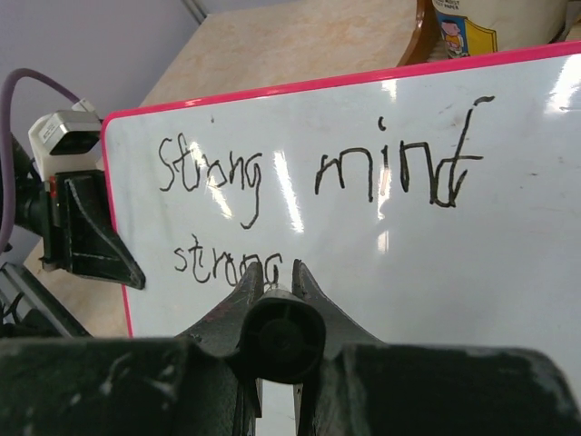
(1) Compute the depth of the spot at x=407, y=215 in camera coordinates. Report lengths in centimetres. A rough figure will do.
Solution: 20 cm.
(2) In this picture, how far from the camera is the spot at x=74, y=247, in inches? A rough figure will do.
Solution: 14 in.
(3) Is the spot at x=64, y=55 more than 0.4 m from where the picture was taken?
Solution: Yes.
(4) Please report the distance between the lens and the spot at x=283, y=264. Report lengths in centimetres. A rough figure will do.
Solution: 26 cm.
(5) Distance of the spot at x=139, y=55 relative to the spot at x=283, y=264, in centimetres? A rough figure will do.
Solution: 79 cm.
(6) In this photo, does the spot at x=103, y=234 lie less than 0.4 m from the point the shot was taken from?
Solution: Yes.
